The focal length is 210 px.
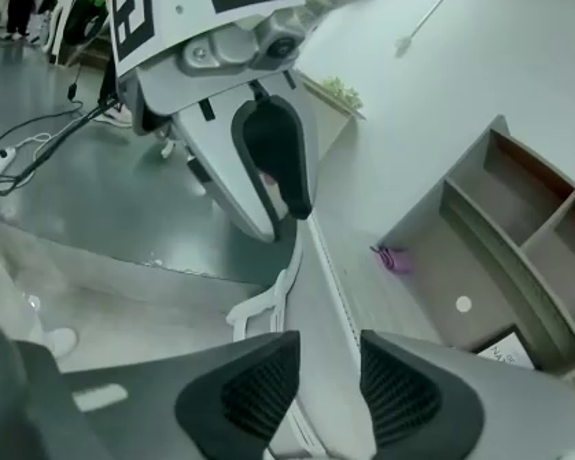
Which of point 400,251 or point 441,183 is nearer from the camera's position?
point 441,183

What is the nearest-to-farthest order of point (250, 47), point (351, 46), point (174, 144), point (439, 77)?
1. point (250, 47)
2. point (439, 77)
3. point (174, 144)
4. point (351, 46)

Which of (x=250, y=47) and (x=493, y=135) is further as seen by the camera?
(x=493, y=135)

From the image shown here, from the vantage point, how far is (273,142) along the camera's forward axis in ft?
0.51

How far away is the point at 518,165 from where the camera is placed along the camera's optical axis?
36.9cm

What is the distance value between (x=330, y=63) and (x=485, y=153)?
7.002 feet

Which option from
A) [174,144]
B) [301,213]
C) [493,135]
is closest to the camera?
[301,213]

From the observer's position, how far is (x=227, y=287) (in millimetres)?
874

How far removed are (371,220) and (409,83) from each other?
2.608 ft

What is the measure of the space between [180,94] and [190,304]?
100.3 cm

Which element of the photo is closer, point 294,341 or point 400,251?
point 294,341

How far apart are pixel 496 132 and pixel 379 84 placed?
37.35 inches

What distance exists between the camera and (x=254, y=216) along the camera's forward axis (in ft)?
0.39

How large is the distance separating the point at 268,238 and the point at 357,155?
1.15m

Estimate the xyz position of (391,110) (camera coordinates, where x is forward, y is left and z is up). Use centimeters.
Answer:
(93.2, -53.8, 65.3)

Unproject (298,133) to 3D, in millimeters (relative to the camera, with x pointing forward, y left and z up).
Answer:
(140, -6, 68)

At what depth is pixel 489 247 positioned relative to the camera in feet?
1.43

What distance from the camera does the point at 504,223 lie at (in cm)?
39.8

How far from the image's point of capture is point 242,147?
10.8cm

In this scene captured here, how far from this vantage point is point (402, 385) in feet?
0.17

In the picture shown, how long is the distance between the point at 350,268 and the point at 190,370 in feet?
1.71

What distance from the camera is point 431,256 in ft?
2.00

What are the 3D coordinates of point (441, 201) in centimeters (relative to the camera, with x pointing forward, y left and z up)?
(57.9, -51.5, 10.1)
